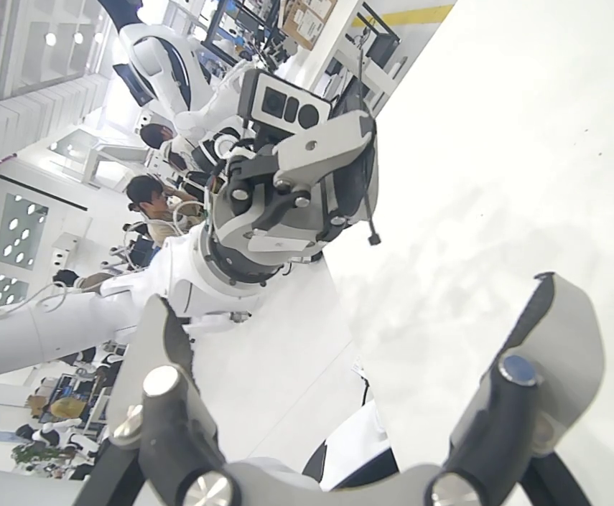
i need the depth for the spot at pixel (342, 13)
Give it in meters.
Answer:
1.365 m, roughly.
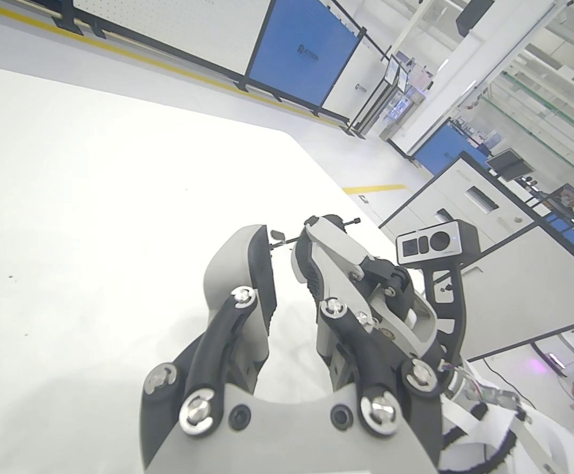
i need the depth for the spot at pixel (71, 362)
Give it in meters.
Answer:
0.169 m, roughly.
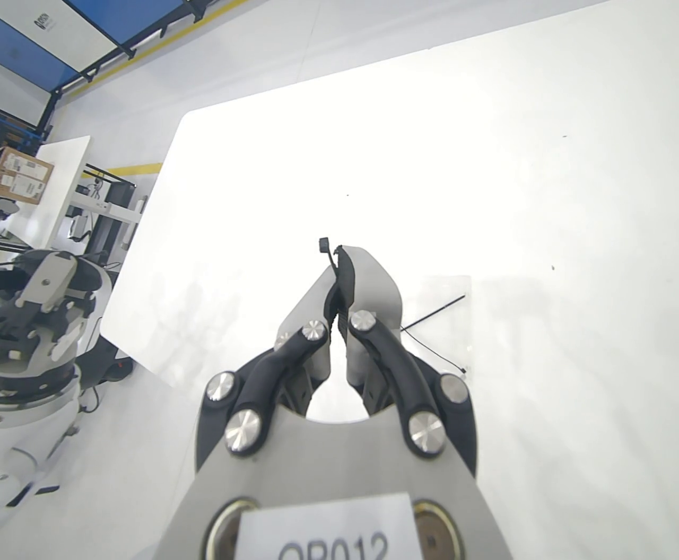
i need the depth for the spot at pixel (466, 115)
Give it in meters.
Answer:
0.284 m, roughly.
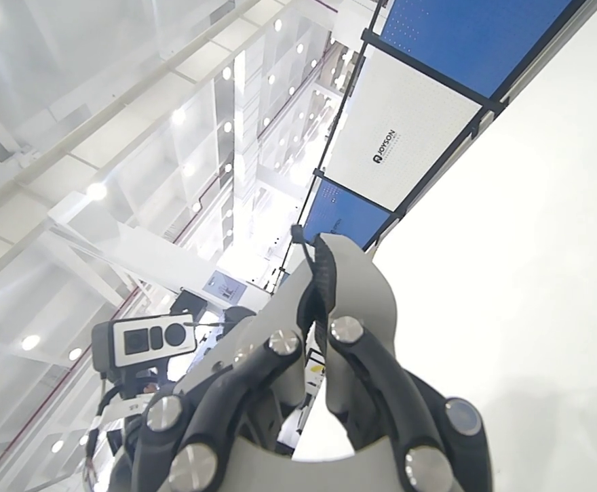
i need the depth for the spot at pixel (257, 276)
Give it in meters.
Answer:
7.571 m, roughly.
